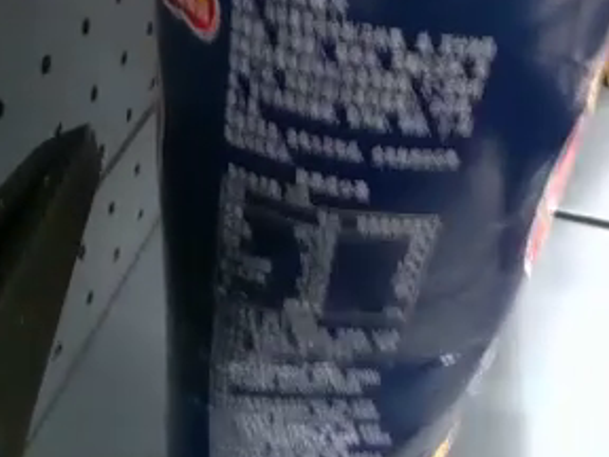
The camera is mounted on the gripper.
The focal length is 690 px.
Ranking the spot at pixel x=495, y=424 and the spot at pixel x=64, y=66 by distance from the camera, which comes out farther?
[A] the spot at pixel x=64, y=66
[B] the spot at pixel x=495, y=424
B
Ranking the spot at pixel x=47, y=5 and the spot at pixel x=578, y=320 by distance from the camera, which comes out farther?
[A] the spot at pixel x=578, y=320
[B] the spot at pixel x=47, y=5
A
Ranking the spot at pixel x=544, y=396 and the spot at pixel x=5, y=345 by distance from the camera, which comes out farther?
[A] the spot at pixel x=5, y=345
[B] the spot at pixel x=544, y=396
B
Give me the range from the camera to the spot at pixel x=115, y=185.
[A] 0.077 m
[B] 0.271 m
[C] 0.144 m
B
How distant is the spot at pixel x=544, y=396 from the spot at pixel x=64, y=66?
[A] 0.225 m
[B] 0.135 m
A
